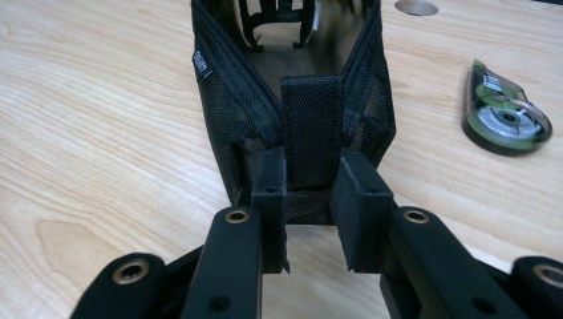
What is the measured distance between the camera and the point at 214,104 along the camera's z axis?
97 mm

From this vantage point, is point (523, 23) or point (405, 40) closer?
point (405, 40)

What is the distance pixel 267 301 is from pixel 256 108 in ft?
0.297

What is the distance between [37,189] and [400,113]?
9.64 inches

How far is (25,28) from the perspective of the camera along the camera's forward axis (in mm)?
305

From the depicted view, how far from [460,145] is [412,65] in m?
0.098

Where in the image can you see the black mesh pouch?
[292,100]

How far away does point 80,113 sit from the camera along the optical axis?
0.216 metres

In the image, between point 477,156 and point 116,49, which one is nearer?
point 477,156

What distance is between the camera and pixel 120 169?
0.596ft

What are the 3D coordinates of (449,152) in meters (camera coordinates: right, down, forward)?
(0.112, -0.005, 0.190)

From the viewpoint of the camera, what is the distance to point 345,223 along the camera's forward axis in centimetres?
8.4

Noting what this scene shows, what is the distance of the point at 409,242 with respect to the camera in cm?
6.2

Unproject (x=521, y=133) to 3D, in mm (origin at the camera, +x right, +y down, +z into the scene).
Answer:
(152, -16, 181)

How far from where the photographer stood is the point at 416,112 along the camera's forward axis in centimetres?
21.7

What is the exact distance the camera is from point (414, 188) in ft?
0.565

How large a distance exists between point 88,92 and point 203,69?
7.40 inches

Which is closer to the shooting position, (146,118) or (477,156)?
(477,156)
